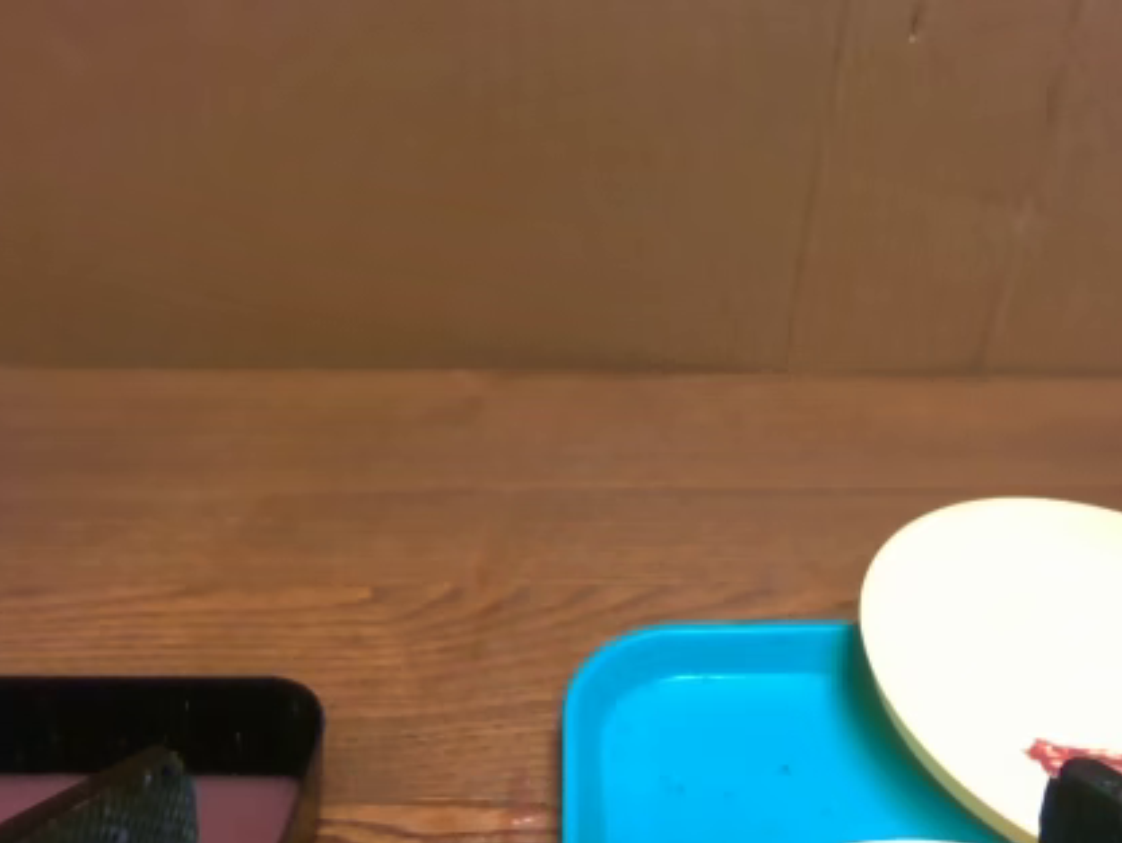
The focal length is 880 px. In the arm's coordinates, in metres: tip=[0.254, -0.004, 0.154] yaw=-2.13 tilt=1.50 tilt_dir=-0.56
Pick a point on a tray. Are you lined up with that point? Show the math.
Tray: at (682, 755)
Going straight down, the gripper lands: below the picture
Gap right in the picture: about 0.031 m
Gap up in the picture: about 0.158 m
Picture right, in the arm's axes = (cos(yaw), sin(yaw)) = (cos(-2.13), sin(-2.13)) = (-0.531, -0.848)
Picture up, in the arm's axes = (-sin(yaw), cos(yaw)) = (0.848, -0.531)
Move = gap right * picture right + gap up * picture up = 0.031 * (-0.531, -0.848) + 0.158 * (0.848, -0.531) = (0.118, -0.110) m
Target = tip + move = (0.254, -0.004) + (0.118, -0.110) = (0.372, -0.114) m
Distance to move = sqrt(0.118^2 + (-0.110)^2) = 0.161 m
Lined up (within 0.02 m)? 0.161 >= 0.02, so no
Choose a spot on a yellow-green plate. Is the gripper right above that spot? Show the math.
Yellow-green plate: at (1104, 661)
Going straight down, the gripper lands: below the picture
Gap right in the picture: about 0.204 m
Gap up in the picture: about 0.203 m
Picture right, in the arm's axes = (cos(yaw), sin(yaw)) = (cos(-2.13), sin(-2.13)) = (-0.531, -0.848)
Picture up, in the arm's axes = (-sin(yaw), cos(yaw)) = (0.848, -0.531)
Move = gap right * picture right + gap up * picture up = 0.204 * (-0.531, -0.848) + 0.203 * (0.848, -0.531) = (0.064, -0.281) m
Target = tip + move = (0.254, -0.004) + (0.064, -0.281) = (0.318, -0.285) m
Distance to move = sqrt(0.064^2 + (-0.281)^2) = 0.288 m
Lined up (within 0.02 m)? 0.288 >= 0.02, so no
